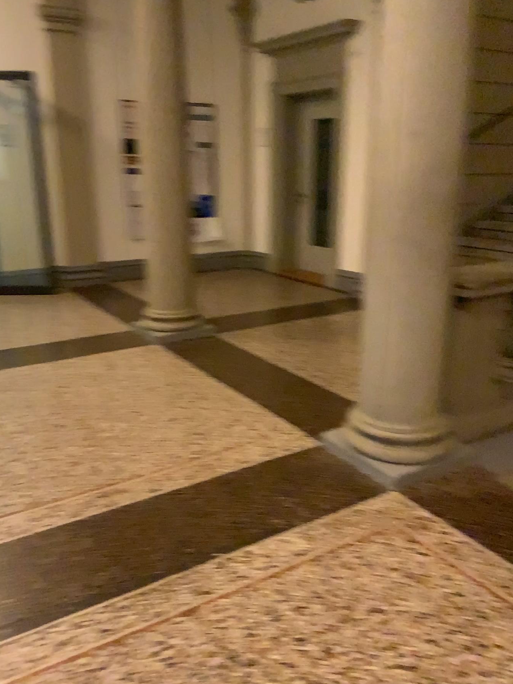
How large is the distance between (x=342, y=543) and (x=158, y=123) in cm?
358

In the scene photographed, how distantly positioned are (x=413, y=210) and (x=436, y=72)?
55 cm

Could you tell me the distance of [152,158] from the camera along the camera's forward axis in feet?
15.9

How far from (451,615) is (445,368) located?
1.14m

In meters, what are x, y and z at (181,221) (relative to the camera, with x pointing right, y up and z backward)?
(-0.60, 0.97, -4.90)

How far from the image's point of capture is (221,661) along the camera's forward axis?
72.6 inches

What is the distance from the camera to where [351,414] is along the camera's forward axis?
131 inches

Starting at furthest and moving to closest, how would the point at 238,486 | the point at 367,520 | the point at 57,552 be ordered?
the point at 238,486
the point at 367,520
the point at 57,552

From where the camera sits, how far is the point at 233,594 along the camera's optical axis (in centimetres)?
212

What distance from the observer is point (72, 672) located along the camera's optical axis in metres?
1.80

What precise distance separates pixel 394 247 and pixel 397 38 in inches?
33.5

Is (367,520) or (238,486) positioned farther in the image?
(238,486)

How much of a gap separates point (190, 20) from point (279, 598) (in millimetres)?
4127

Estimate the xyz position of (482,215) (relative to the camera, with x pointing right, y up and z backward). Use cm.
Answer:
(96, 53, -258)

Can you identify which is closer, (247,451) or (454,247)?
(454,247)

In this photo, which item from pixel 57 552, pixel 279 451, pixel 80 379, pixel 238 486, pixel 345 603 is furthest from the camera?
pixel 80 379

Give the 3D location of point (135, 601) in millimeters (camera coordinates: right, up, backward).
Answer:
(-413, -883, -2088)

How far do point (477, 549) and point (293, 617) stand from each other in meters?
0.81

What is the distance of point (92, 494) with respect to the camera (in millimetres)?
2754

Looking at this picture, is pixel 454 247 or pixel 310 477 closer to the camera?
pixel 454 247

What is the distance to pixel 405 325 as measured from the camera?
276cm

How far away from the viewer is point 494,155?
8.16 ft

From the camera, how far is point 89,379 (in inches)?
164
